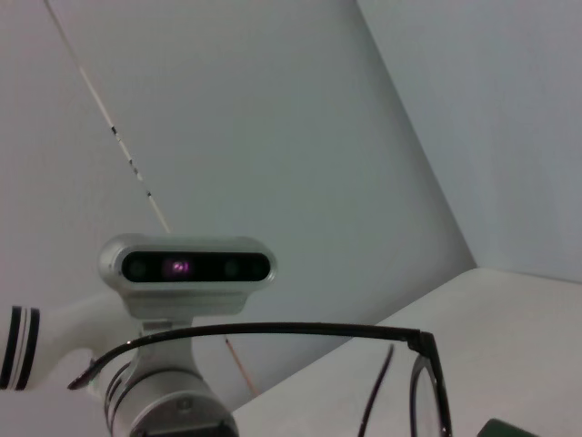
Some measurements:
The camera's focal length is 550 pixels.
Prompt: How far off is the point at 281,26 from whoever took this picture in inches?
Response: 30.7in

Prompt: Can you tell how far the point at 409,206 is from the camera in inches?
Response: 33.1in

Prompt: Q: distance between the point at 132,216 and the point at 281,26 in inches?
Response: 13.2in

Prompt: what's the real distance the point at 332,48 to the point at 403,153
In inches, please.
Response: 7.4in

